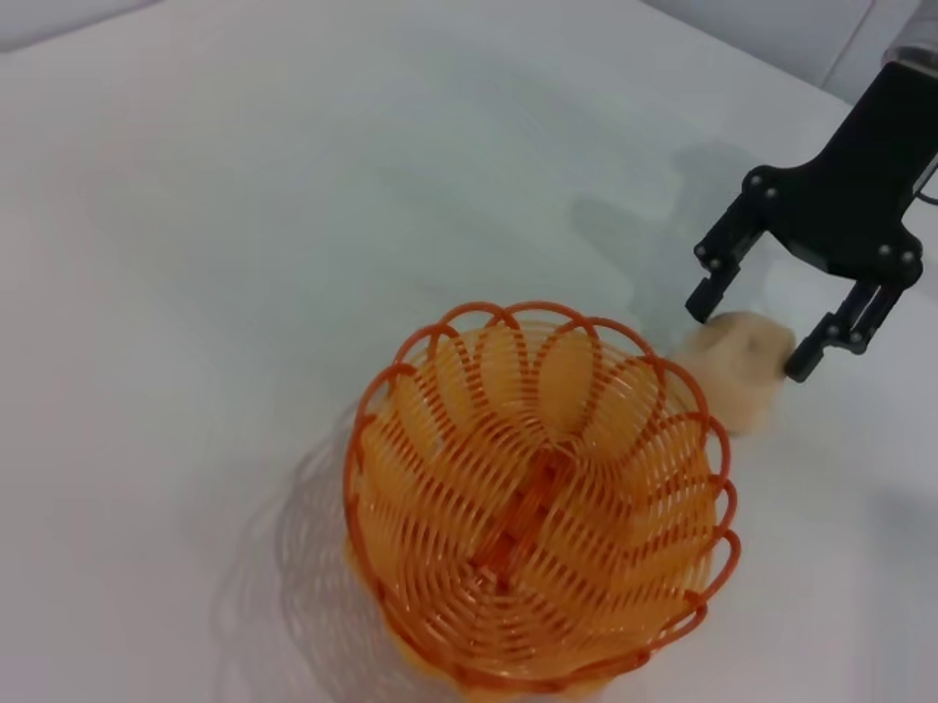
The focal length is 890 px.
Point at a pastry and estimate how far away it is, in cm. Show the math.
Pixel: (740, 378)
Edge pixels: (707, 324), (775, 398)
Span in pixels = √((775 − 707)² + (398 − 324)²) = 100 px
Real span ≈ 4.6 cm
Distance from the camera = focal length × real span / span in pixels = 890 × 4.6 / 100 = 40.9 cm
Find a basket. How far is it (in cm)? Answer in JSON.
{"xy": [438, 485], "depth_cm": 33.6}
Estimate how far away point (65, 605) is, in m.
0.28
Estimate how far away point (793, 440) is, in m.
0.45
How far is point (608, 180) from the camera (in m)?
0.59
